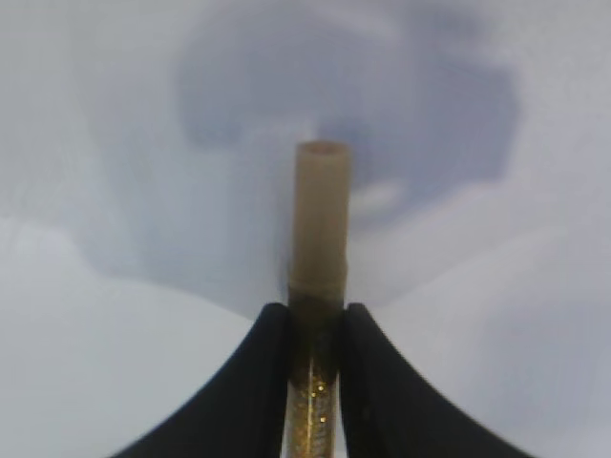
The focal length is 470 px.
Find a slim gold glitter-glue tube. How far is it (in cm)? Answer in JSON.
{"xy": [317, 283], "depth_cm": 10.7}
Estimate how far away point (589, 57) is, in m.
0.10
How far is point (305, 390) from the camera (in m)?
0.11
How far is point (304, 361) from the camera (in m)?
0.11
